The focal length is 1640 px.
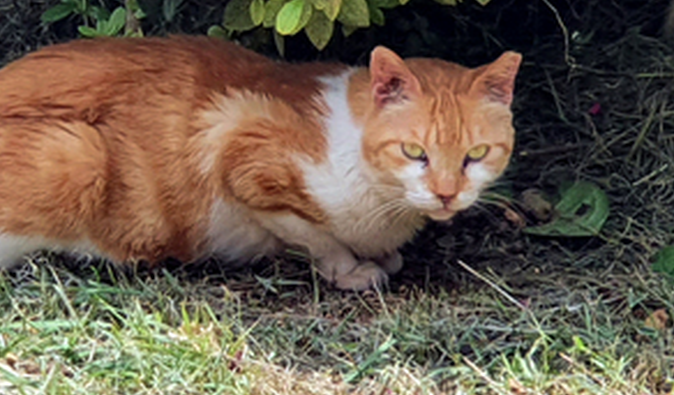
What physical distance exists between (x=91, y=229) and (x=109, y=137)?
0.24 metres

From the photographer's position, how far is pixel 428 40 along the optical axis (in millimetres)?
4780

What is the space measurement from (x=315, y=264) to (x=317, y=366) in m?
0.57

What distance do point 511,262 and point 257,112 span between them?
0.76m

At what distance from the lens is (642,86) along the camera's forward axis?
458 cm

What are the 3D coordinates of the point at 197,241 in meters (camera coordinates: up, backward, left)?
(-0.11, -4.26, 0.36)

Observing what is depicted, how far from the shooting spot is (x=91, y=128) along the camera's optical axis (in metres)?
4.16

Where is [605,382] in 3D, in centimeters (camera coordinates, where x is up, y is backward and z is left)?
(-41, -364, -60)

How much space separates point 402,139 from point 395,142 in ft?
0.08

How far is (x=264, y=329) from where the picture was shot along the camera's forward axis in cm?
389

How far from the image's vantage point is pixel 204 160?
4182 mm

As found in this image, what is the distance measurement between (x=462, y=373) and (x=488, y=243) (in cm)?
76

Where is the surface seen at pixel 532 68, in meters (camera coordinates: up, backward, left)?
(0.38, -4.76, -0.57)

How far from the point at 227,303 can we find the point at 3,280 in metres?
0.54

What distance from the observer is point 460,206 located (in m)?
4.04

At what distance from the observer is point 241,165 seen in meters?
4.16

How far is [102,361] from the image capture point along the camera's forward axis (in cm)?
366

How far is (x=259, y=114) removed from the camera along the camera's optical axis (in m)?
4.18
